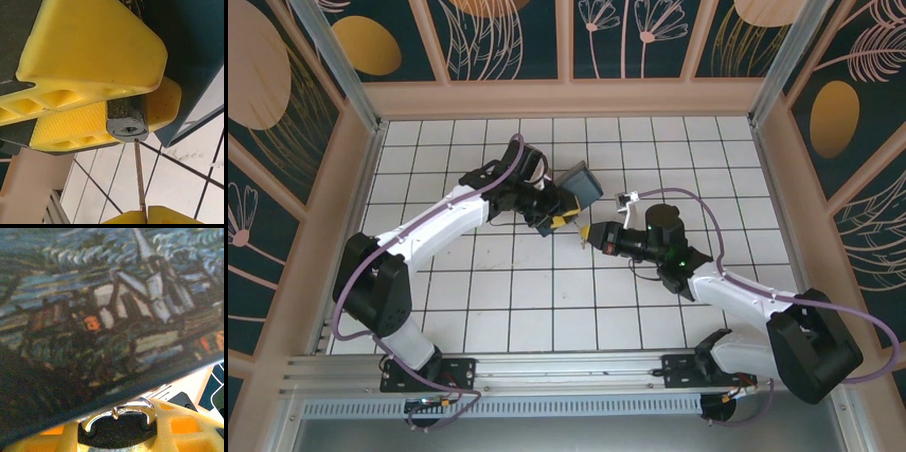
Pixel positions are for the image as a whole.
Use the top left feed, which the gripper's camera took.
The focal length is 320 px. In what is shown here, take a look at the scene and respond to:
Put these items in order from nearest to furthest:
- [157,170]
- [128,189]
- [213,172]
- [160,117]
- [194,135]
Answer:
[160,117] → [213,172] → [194,135] → [157,170] → [128,189]

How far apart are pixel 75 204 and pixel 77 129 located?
1.668 feet

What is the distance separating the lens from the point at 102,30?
9.1cm

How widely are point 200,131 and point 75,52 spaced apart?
27.7 centimetres

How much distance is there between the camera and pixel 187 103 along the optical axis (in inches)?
5.22

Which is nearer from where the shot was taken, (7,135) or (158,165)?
(7,135)

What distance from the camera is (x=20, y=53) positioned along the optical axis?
8.6 centimetres

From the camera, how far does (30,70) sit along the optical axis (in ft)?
0.27

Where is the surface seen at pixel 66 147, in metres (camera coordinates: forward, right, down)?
(0.147, -0.020, 0.016)

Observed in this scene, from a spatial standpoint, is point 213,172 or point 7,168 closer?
point 213,172

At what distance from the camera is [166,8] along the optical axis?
106 mm

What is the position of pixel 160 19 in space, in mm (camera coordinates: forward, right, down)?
(112, 17, -33)

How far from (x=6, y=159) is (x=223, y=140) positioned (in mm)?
535

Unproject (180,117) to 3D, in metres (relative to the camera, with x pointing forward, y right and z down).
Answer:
(0.147, 0.032, 0.003)

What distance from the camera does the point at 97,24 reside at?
0.09m

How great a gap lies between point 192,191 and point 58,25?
281 mm

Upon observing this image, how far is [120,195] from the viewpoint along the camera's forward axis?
1.521 ft

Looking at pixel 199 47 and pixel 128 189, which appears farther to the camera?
pixel 128 189

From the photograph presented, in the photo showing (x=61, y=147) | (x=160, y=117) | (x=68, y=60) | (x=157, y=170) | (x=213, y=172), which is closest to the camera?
(x=68, y=60)

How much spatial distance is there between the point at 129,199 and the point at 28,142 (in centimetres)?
32.0

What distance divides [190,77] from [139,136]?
0.095 ft

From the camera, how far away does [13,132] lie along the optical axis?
14.0 cm

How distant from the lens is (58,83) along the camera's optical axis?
0.09 metres
